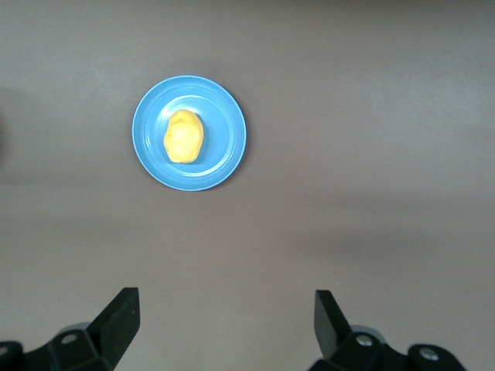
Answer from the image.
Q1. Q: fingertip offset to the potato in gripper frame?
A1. Left by 0.093 m / up by 0.104 m / forward by 0.345 m

